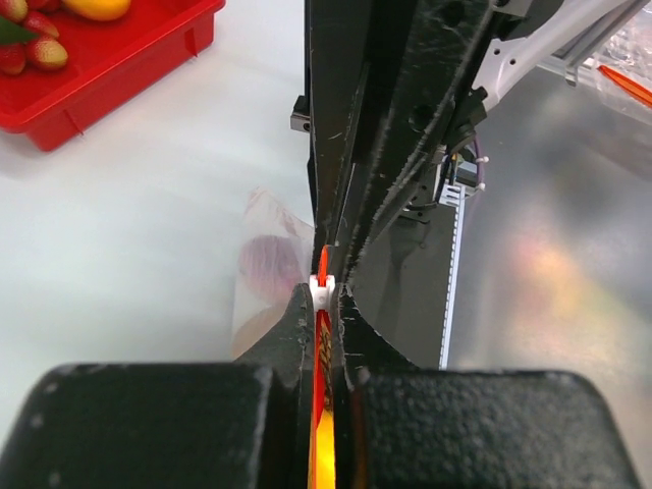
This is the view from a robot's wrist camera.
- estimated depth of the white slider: 14 centimetres
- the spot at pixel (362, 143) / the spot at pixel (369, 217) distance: 3 centimetres
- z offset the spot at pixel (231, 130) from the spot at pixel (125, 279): 9 centimetres
